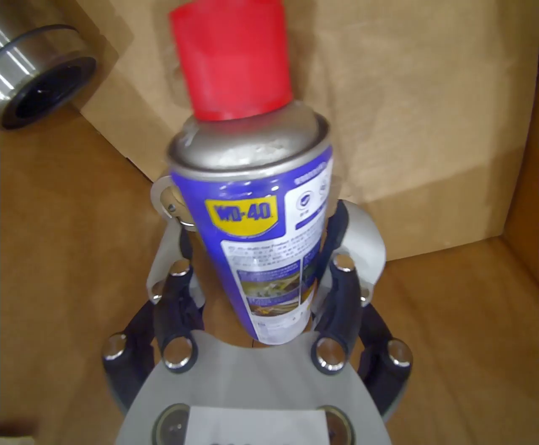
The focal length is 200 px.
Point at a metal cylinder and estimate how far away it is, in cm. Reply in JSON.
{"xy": [59, 62], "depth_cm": 6.3}
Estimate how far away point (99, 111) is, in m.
0.107
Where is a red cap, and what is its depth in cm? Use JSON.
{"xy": [230, 45], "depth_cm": 4.8}
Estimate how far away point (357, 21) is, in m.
0.069
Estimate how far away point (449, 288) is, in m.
0.130
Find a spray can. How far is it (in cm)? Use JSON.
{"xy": [251, 161], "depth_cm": 5.6}
